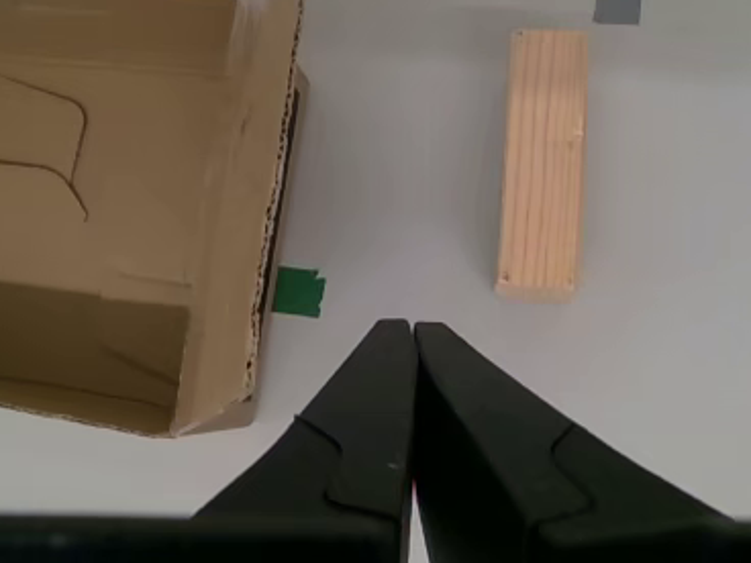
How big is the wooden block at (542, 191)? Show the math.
True span ≈ 12.8 cm
Opposite edges: (536, 301), (552, 32)
Span in the image = sqrt((552 - 536)^2 + (301 - 32)^2) = 269 px
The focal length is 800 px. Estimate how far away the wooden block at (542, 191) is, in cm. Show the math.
Depth = focal length * true span / span in the image = 800 * 12.8 / 269 = 38.1 cm
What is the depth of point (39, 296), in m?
0.459
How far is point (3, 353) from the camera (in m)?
0.456
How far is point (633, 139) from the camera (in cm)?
42.6
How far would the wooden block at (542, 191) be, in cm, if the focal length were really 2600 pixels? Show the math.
Depth = focal length * true span / span in the image = 2600 * 12.8 / 269 = 123.7 cm
